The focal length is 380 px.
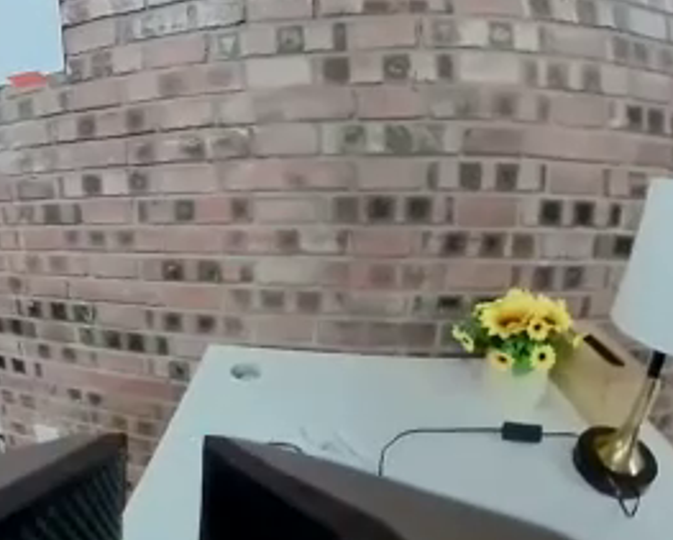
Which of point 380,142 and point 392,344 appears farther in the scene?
point 392,344

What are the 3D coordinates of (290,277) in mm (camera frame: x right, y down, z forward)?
(-86, 15, 754)

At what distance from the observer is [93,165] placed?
0.65 m

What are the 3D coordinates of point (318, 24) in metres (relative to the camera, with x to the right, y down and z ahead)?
(-0.003, -0.423, 0.622)

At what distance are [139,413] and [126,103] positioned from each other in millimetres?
728

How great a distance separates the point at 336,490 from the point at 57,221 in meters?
0.84

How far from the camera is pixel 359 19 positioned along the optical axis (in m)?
0.63

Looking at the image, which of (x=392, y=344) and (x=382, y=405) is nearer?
(x=382, y=405)

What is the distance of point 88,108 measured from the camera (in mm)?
610

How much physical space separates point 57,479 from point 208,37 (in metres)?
0.73

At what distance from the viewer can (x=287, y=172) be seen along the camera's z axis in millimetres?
693

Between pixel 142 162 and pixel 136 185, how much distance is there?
0.05m

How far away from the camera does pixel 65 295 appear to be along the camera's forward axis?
2.375ft

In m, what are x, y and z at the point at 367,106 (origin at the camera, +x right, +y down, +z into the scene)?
(0.065, -0.281, 0.674)

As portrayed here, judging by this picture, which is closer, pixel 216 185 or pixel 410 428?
pixel 410 428

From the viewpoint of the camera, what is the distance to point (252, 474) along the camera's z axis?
88mm

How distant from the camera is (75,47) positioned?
567mm

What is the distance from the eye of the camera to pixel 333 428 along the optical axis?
1.746ft

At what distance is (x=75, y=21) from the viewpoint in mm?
551

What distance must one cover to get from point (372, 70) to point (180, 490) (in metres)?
0.71

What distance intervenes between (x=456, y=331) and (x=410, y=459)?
26.9cm
